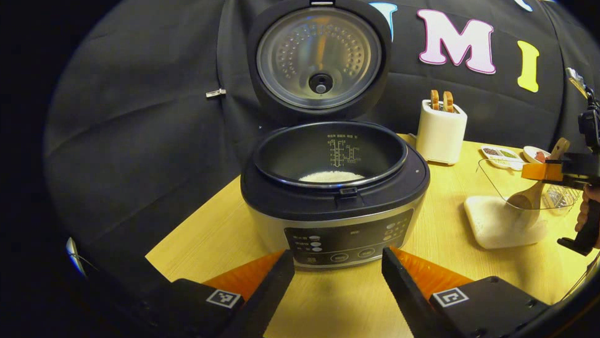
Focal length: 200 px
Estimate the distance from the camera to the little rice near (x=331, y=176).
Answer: ~0.382 meters
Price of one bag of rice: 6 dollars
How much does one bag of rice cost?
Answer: One bag of rice costs 6 dollars.
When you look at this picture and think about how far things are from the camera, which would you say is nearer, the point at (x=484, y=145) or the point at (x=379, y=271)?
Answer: The point at (x=379, y=271)
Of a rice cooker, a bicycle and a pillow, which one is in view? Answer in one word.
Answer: Cooker
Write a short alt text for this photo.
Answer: Open rice cooker on a wooden table
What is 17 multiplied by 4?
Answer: 17 multiplied by 4 is 68.
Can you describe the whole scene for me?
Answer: An open rice cooker with some white contents sits on a light wooden table, with a white toaster holding bread behind it. Black fabric covers the background and has colourful letters on it. Gripper jaws with orange parts reach in from the bottom, and another gripper is at the right.
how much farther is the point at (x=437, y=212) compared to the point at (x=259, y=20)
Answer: ~0.091 meters
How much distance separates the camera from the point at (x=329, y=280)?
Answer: ~0.229 meters
